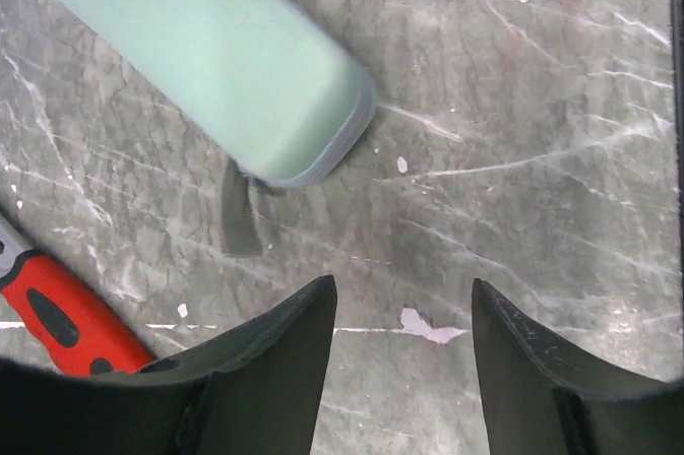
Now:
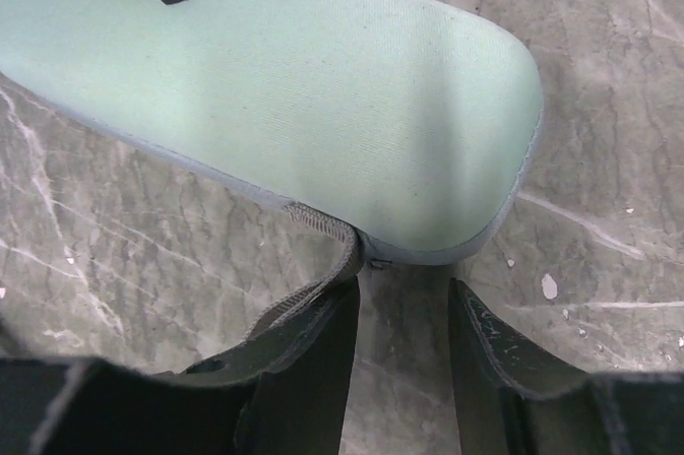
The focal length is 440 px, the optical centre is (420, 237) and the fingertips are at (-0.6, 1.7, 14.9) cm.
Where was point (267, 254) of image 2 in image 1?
[212, 159]
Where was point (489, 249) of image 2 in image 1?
[361, 143]
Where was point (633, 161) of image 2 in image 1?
[454, 77]
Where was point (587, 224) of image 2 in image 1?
[425, 121]
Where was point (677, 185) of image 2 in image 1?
[482, 91]
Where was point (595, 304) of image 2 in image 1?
[432, 173]
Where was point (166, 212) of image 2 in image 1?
[138, 137]
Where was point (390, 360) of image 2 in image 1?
[299, 223]
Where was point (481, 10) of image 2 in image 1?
out of view
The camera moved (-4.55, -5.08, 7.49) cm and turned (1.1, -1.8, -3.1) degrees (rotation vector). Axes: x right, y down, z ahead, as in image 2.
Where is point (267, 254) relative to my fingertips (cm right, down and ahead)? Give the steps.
In image 1: (212, 159)
Lens distortion: small
With the camera's turn undone = (212, 159) rotated by (-1.1, 1.8, 3.1) degrees = (234, 158)
Parallax in y = 158 - 254 = -96 px
Pixels from centre = 158 - 237 = -79 px
Depth = (focal length × move down - pixels from centre × move ahead) / parallax = (440 × (-5.08) - (-79) × 7.49) / (-96) = (-2235.2 - (-591.71)) / (-96) = -1643.49 / (-96) = 17.1 cm
Right of the camera = (x - centre x) × depth / focal length = (267 - 420) × 17.1 / 440 = -5.9 cm
Down from the camera = (y - centre y) × depth / focal length = (254 - 237) × 17.1 / 440 = 0.7 cm
From the fingertips = (right, down, depth) - fingertips = (-5.9, 0.7, 17.1) - (-0.6, 1.7, 14.9) = (-5.3, -1.0, 2.2) cm
If I closed now, would that point be between the fingertips? no
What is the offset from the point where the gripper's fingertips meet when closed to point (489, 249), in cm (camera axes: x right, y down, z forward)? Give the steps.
In image 1: (361, 143)
Lens distortion: small
With the camera's turn undone = (361, 143) rotated by (-1.1, 1.8, 3.1) degrees = (380, 149)
Parallax in x = 380 - 489 = -109 px
Pixels from centre = 380 - 420 = -40 px
Depth = (focal length × move right - pixels from centre × move ahead) / parallax = (440 × (-4.55) - (-40) × 7.49) / (-109) = (-2002 - (-299.6)) / (-109) = -1702.4 / (-109) = 15.6 cm
Right of the camera = (x - centre x) × depth / focal length = (489 - 420) × 15.6 / 440 = 2.4 cm
Down from the camera = (y - centre y) × depth / focal length = (249 - 237) × 15.6 / 440 = 0.4 cm
From the fingertips = (right, down, depth) - fingertips = (2.4, 0.4, 15.6) - (-0.6, 1.7, 14.9) = (3.0, -1.3, 0.7) cm
If I closed now, would that point be between the fingertips? maybe
